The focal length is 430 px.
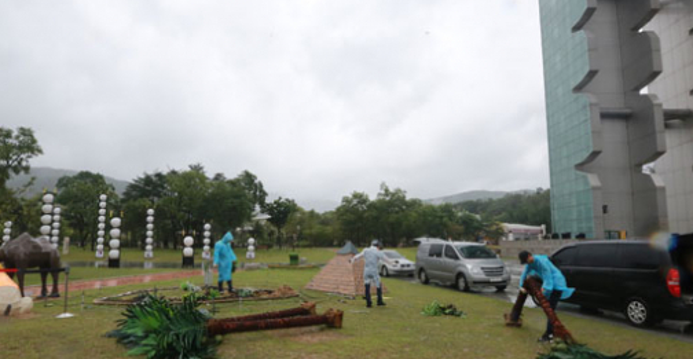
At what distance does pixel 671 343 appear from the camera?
7.14 m

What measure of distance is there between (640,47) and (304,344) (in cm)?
3479

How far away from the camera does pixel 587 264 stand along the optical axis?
32.6 ft

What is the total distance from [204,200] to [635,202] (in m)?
42.6

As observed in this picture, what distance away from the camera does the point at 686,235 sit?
26.6 ft

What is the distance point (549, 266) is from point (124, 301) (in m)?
9.75

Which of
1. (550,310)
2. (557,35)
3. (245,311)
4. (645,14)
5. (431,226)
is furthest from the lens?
(431,226)

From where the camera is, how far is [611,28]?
107ft

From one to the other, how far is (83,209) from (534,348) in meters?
57.5

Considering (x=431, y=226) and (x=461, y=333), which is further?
(x=431, y=226)

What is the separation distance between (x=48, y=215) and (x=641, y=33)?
40.6 metres

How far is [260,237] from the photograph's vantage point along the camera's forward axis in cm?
6263

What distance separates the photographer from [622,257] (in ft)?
29.8

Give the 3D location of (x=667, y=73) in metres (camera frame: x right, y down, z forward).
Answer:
(26.41, -8.70, 34.21)

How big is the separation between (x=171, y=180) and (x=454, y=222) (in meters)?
40.6

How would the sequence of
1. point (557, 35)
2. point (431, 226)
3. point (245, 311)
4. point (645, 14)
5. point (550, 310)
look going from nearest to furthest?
point (550, 310)
point (245, 311)
point (645, 14)
point (557, 35)
point (431, 226)

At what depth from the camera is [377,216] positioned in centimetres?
6040

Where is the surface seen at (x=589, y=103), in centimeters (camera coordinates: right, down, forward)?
(1810, -564, 3128)

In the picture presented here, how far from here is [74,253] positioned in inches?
1787

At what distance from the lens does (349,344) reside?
6.82 metres

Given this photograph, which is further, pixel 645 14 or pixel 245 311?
pixel 645 14

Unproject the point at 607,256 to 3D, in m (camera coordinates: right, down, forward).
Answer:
(5.84, 1.72, 9.49)

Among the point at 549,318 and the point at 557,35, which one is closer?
the point at 549,318
